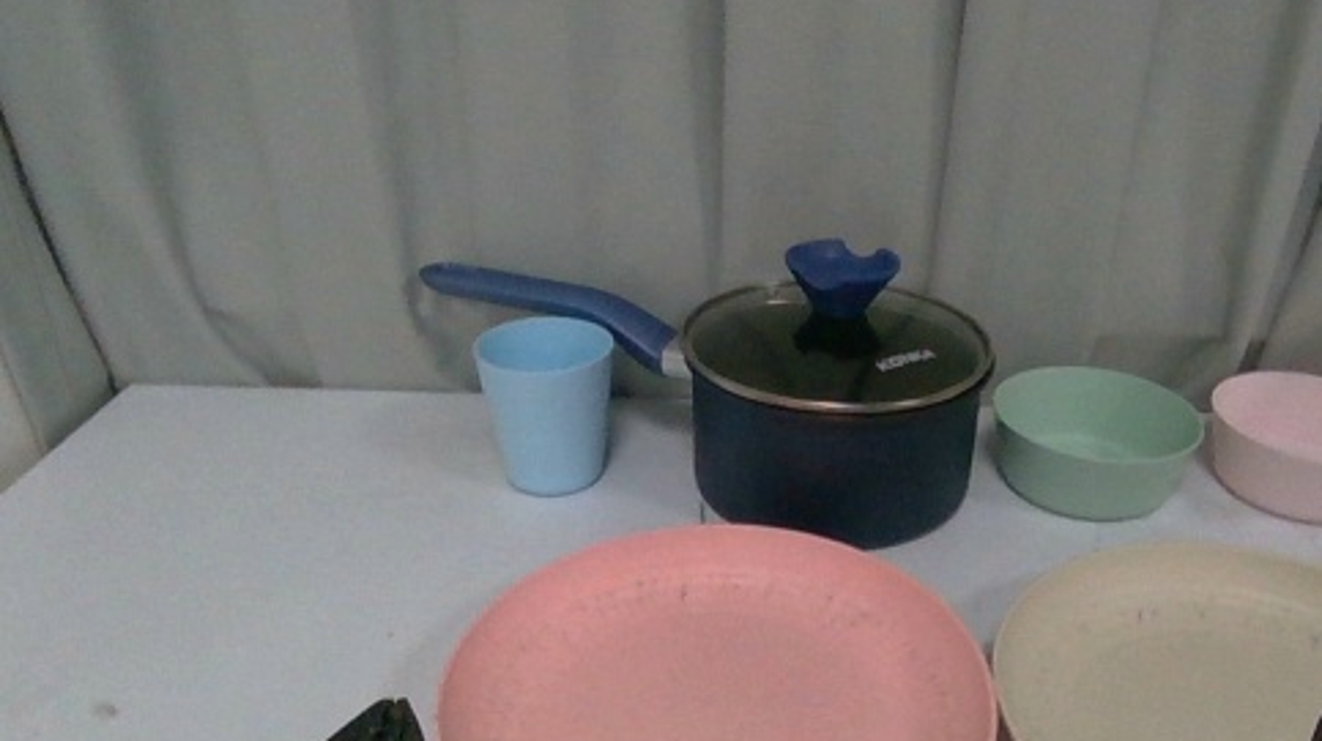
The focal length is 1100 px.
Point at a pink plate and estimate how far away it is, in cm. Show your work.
Location: (718, 717)
Edge pixels: (439, 725), (994, 725)
Size in pixels = 994 − 439 = 555 px
Actual size ≈ 21.7 cm
Distance from the camera = focal length × actual size ÷ size in pixels = 1100 × 21.7 ÷ 555 = 43.0 cm
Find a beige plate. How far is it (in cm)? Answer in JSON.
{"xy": [1241, 728], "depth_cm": 46.1}
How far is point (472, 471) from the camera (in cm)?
64.5
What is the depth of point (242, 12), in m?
0.567
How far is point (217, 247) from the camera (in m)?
0.660
